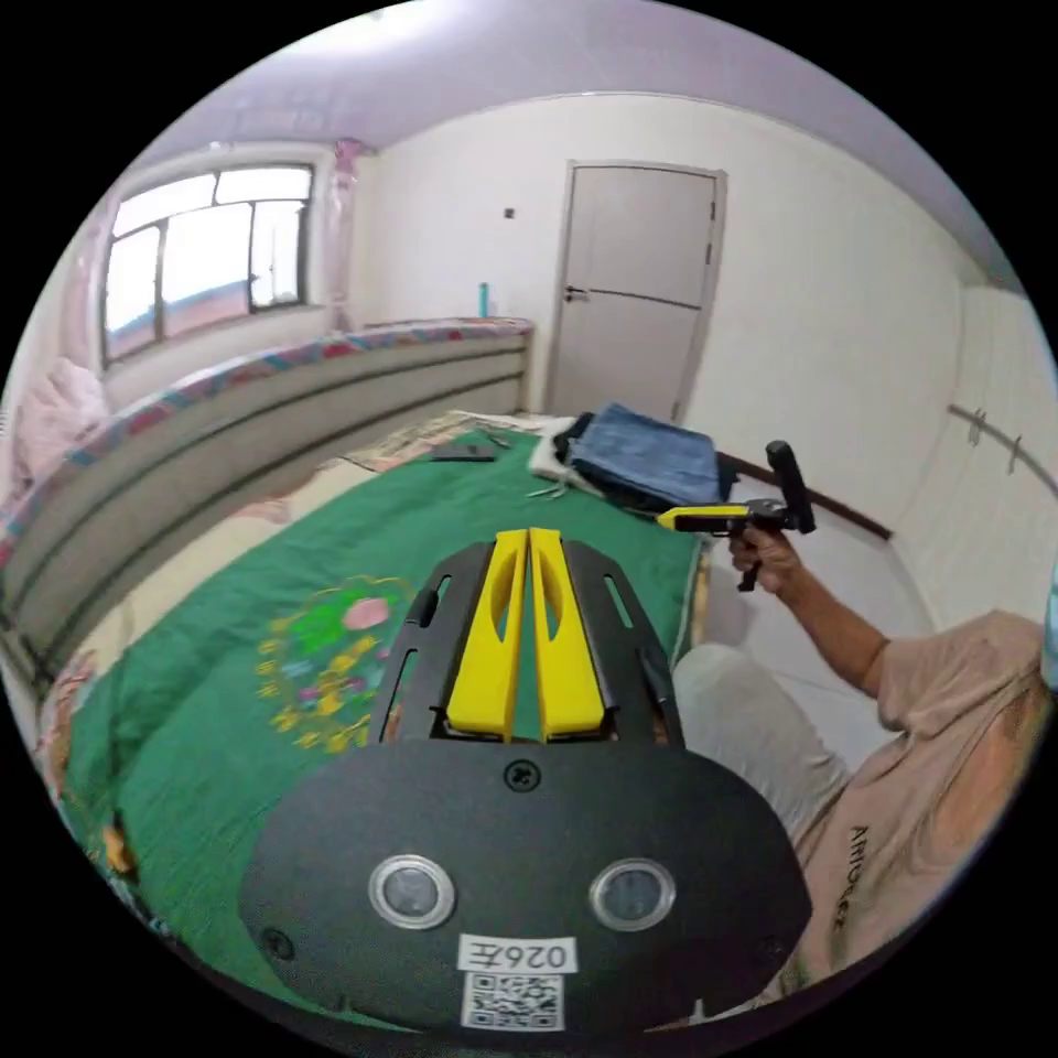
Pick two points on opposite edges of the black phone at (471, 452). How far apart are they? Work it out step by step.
Physical span ≈ 18.5 cm
Endpoints: (432, 452), (495, 452)
Apparent span = 495 − 432 = 63 px
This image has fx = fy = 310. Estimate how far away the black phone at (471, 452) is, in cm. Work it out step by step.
Distance = focal length × physical span / apparent span = 310 × 18.5 / 63 = 91.0 cm
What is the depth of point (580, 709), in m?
0.064
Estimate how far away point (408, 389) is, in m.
1.518
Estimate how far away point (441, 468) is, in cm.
79.5
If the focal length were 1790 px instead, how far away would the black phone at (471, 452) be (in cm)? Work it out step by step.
Distance = focal length × physical span / apparent span = 1790 × 18.5 / 63 = 525.6 cm
